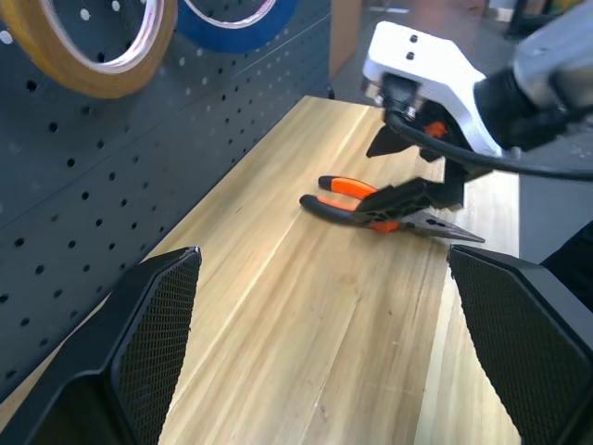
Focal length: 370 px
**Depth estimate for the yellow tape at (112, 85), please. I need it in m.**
0.188 m

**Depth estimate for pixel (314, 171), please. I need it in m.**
0.402 m

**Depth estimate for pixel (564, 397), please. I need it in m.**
0.061 m

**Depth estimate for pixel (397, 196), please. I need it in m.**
0.280 m

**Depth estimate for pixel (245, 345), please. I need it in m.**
0.260 m

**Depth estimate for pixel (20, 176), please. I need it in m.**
0.195 m

